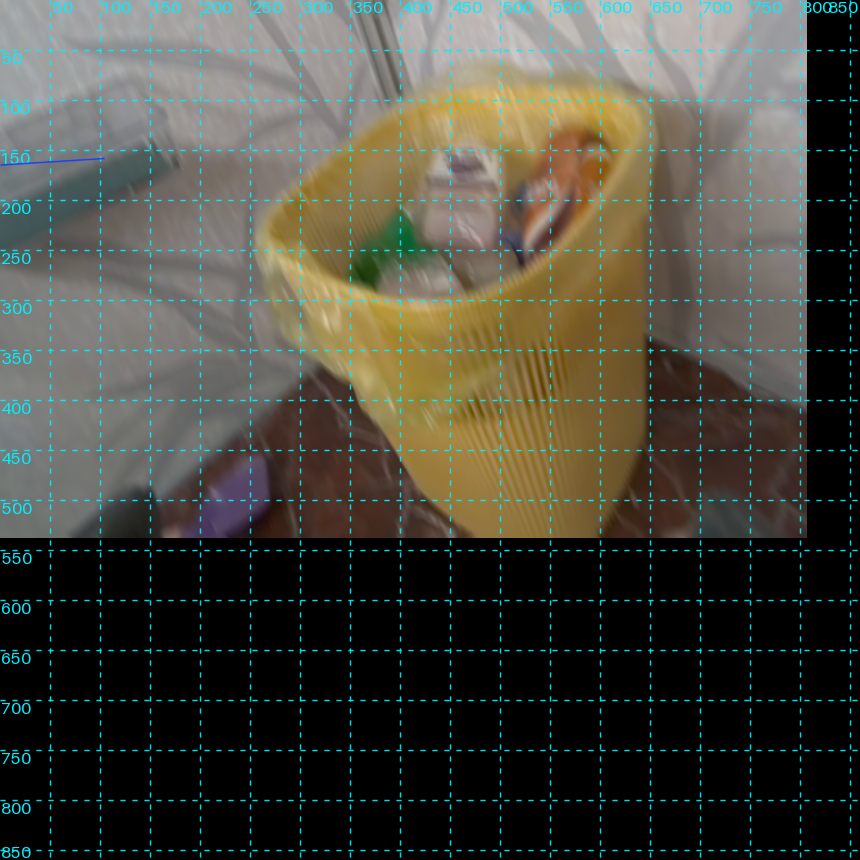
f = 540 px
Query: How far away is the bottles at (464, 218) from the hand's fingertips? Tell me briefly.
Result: Straight-line range from the fingertips to the bottles at (464, 218): 30.4 cm.
